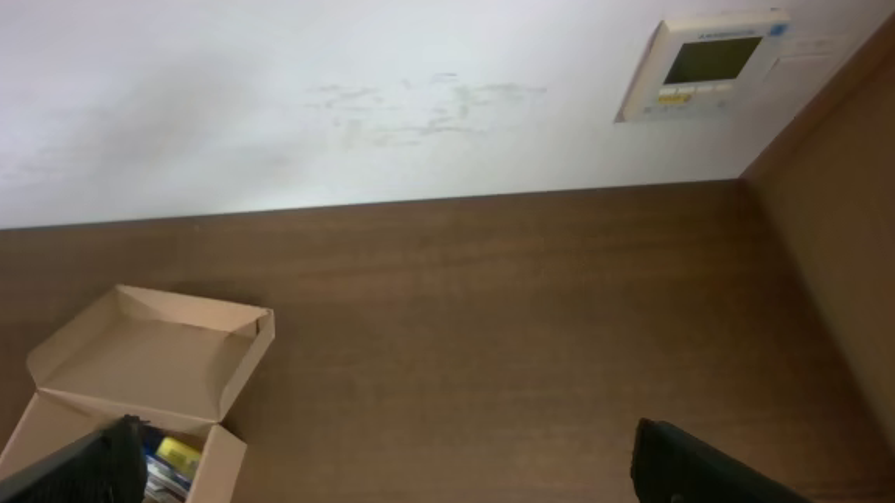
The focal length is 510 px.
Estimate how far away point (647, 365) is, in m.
0.587
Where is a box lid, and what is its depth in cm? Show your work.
Location: (157, 350)
Edges: (53, 335), (254, 367)
Apparent size = sqrt((254 - 53)^2 + (367 - 335)^2) = 204 px
Real size: about 21.1 cm
Distance = focal length * real size / apparent size = 510 * 21.1 / 204 = 52.8 cm
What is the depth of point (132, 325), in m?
0.589
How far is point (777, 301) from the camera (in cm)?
62.2
